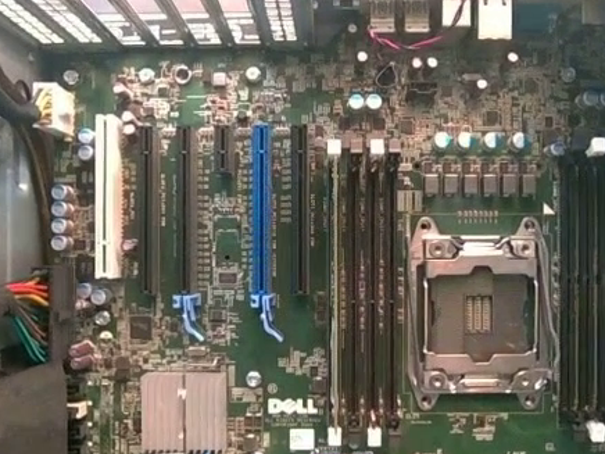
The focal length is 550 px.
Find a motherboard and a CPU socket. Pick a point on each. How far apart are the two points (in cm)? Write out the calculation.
Motherboard: at (353, 246), depth ≈ 29.5 cm
CPU socket: at (473, 322), depth ≈ 29.4 cm
Gap across the image ≈ 7.7 cm
Depth gap = 29.5 - 29.4 = 0.1 cm
Distance = √(gap across the image² + depth gap²) = √(7.7² + 0.1²) = 7.7 cm
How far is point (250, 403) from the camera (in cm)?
29.7
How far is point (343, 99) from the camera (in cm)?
29.8
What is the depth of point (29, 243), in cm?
28.9
